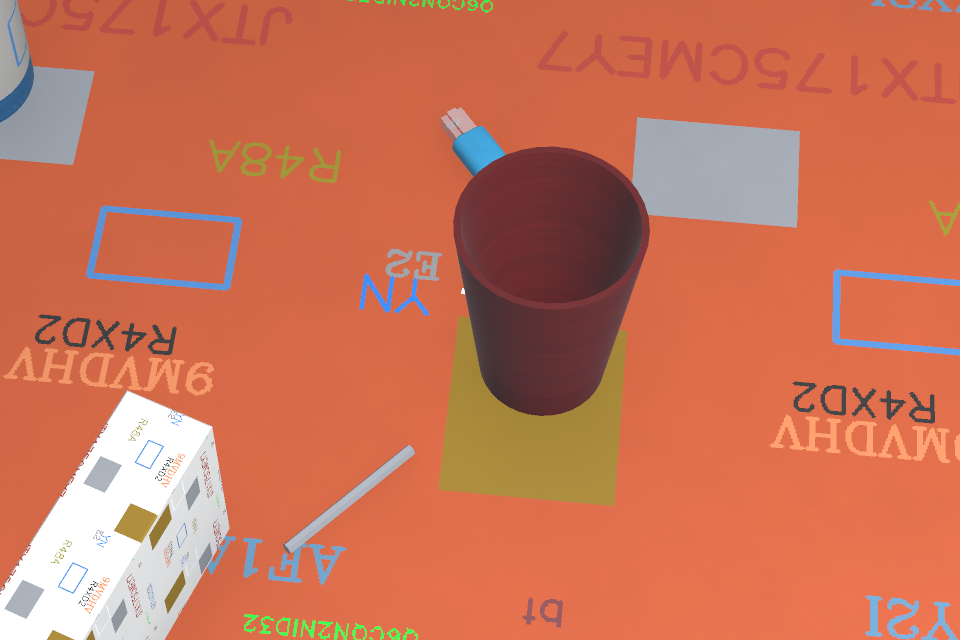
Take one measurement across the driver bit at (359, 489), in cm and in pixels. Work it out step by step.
True size ≈ 7.1 cm
Opposite edges: (286, 549), (412, 448)
Apparent size = √((412 - 286)² + (549 - 448)²) = 161 px
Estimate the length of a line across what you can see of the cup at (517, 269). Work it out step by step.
True size ≈ 7.4 cm
Opposite edges: (456, 248), (626, 307)
Apparent size = √((626 - 456)² + (307 - 248)²) = 180 px
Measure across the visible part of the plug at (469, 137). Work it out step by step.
True size ≈ 1.8 cm
Opposite edges: (454, 150), (483, 127)
Apparent size = √((483 - 454)² + (150 - 127)²) = 37 px
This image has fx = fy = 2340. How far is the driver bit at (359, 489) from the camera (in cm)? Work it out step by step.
Distance from the camera = focal length · true size / apparent size = 2340 · 7.1 / 161 = 103.2 cm
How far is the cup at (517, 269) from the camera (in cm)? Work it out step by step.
Distance from the camera = focal length · true size / apparent size = 2340 · 7.4 / 180 = 96.2 cm
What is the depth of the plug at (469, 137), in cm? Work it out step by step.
Distance from the camera = focal length · true size / apparent size = 2340 · 1.8 / 37 = 113.8 cm
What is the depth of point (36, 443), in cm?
101.2
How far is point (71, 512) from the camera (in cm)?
89.4
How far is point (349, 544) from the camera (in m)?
0.989
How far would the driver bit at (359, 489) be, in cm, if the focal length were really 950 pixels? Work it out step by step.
Distance from the camera = focal length · true size / apparent size = 950 · 7.1 / 161 = 41.9 cm
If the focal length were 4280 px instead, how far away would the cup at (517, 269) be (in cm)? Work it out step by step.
Distance from the camera = focal length · true size / apparent size = 4280 · 7.4 / 180 = 176.0 cm
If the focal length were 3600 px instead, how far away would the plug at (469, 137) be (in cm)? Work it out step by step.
Distance from the camera = focal length · true size / apparent size = 3600 · 1.8 / 37 = 175.1 cm
